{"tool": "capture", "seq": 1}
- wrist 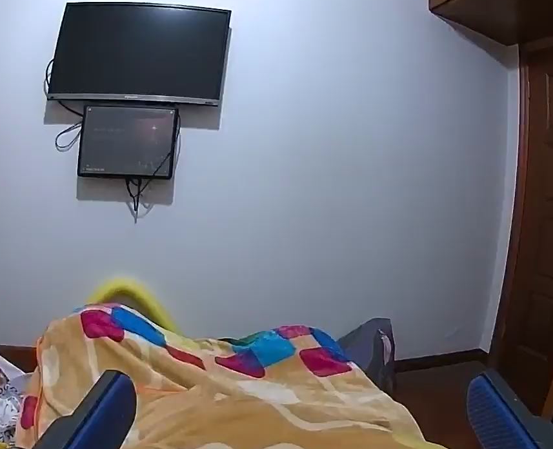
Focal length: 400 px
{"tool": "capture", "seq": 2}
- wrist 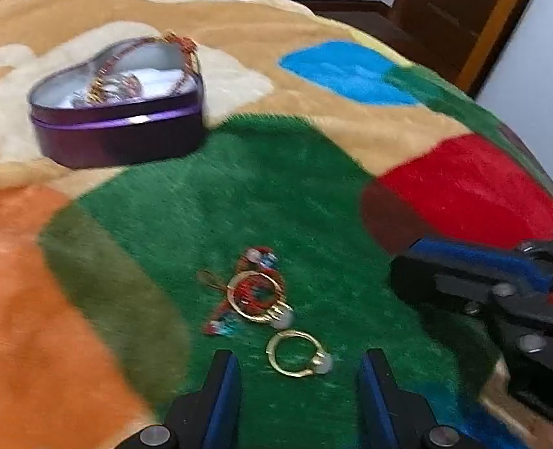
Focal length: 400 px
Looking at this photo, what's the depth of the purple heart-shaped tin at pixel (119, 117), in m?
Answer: 0.17
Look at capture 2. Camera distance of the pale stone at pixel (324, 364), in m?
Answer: 0.13
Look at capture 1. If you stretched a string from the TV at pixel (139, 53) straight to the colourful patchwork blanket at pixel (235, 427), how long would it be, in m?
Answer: 1.45
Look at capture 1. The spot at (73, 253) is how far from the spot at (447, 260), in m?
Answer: 1.90
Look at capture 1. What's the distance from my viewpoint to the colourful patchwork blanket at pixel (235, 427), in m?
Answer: 0.53
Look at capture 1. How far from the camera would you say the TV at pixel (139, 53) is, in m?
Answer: 1.45
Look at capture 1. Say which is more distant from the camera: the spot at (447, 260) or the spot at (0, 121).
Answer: spot at (447, 260)
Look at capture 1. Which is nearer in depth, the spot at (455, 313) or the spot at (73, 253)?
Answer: spot at (73, 253)
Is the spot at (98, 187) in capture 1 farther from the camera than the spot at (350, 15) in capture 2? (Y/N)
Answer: N
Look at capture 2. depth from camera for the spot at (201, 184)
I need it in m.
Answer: 0.18
